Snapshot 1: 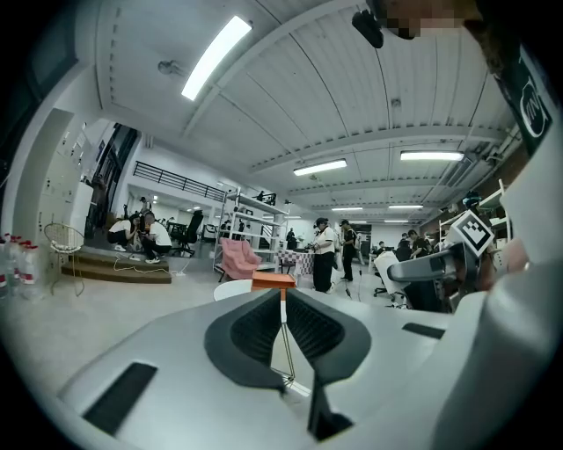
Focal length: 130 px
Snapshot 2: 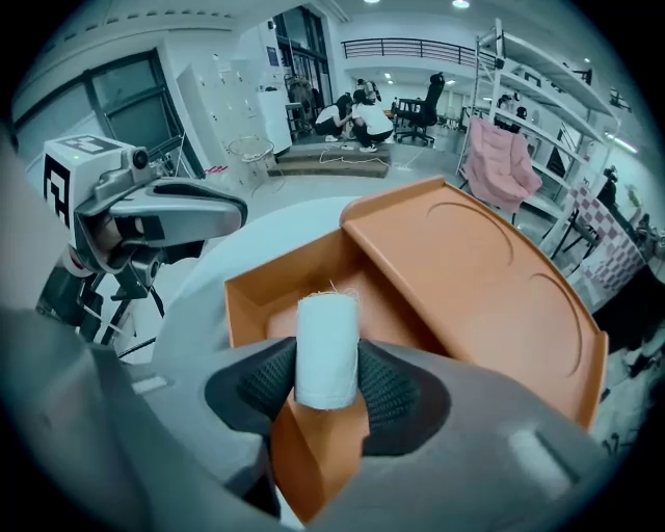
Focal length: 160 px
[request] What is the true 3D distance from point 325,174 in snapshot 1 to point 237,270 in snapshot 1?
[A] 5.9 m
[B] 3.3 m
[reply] B
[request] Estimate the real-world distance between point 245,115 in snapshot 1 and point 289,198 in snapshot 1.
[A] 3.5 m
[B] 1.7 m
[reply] A
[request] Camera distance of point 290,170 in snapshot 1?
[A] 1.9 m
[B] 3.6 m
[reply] B
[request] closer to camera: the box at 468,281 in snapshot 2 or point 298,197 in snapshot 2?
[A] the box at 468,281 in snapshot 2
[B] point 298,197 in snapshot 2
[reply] A
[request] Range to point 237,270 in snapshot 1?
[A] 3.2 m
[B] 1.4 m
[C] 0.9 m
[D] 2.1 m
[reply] D
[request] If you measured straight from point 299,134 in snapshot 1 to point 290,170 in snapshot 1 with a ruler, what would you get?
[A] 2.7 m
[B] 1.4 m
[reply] B
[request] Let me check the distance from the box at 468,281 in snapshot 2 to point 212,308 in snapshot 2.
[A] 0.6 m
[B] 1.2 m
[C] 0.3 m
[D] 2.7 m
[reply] C
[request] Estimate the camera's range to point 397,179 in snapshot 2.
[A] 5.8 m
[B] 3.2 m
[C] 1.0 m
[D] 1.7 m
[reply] D
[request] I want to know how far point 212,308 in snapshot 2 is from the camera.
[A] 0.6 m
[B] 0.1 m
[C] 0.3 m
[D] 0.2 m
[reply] D
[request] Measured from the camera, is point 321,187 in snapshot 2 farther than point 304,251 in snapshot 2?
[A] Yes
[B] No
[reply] A
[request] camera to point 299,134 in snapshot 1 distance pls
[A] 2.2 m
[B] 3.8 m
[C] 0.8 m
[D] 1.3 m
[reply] A
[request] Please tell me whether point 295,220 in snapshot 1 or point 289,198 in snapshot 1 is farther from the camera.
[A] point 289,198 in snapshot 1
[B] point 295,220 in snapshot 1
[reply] B
